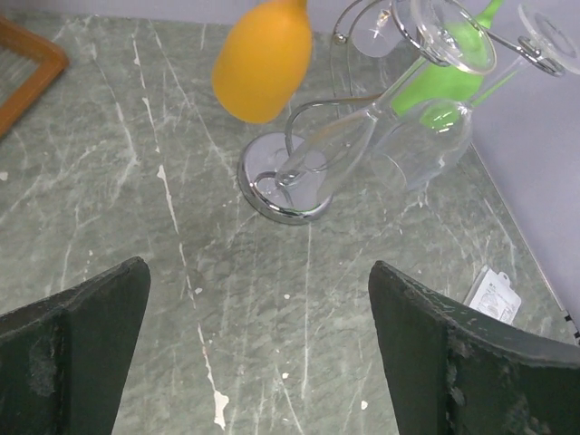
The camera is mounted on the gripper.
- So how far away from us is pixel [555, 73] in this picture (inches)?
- 11.0 in.
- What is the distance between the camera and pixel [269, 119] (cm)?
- 38.9 cm.
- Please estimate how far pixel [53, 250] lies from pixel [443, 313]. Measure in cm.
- 43.6 cm.
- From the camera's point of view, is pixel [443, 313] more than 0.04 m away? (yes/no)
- Yes.
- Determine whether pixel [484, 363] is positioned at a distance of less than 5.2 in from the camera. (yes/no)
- Yes.
